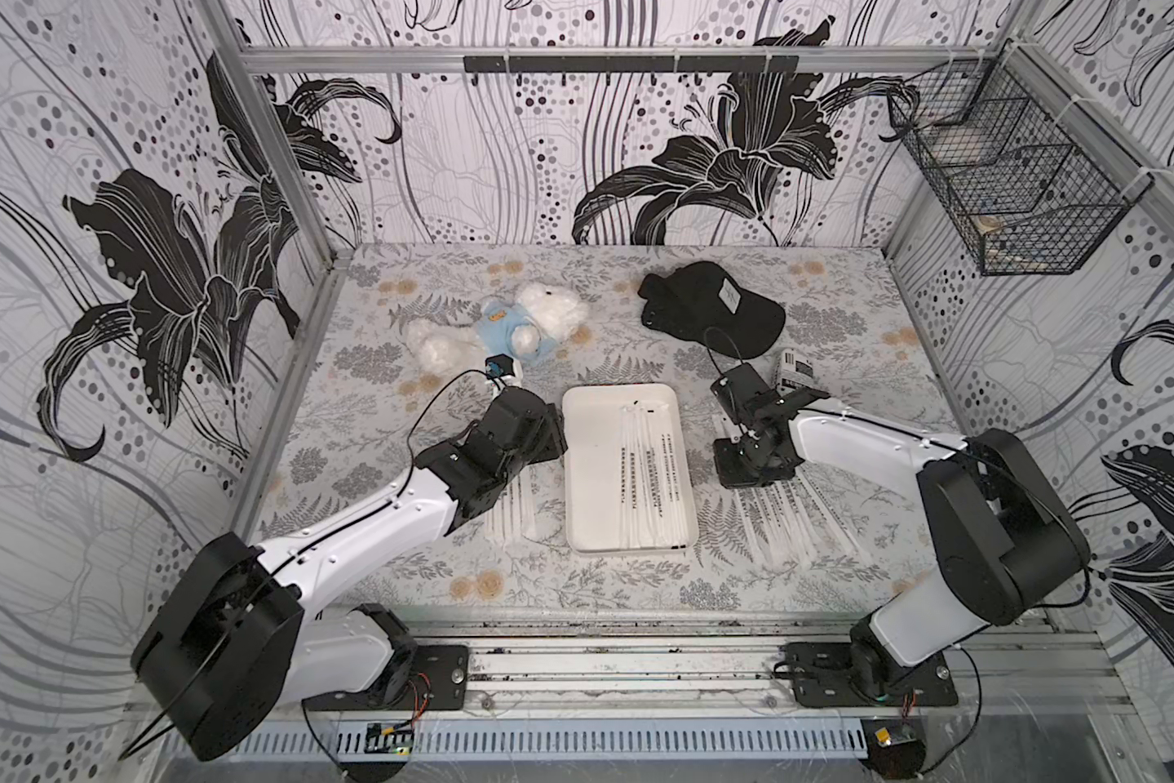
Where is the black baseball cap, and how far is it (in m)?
(702, 303), 1.074 m
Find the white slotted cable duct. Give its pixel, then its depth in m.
(762, 741), 0.712 m
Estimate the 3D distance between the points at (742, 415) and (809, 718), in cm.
37.1
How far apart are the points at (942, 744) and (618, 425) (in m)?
0.560
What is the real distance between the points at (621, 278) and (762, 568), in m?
0.585
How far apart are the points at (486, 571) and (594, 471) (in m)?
0.213
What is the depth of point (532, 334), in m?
0.954
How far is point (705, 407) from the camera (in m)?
1.008
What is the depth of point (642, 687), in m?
0.758
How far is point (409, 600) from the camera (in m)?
0.819
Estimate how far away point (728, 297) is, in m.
1.083
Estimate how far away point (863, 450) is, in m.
0.569
